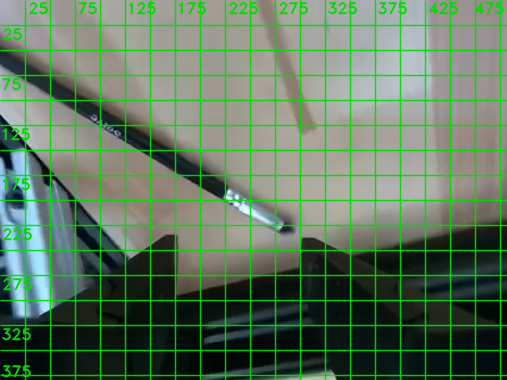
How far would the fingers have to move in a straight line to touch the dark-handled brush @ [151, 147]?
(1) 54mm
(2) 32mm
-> (1)
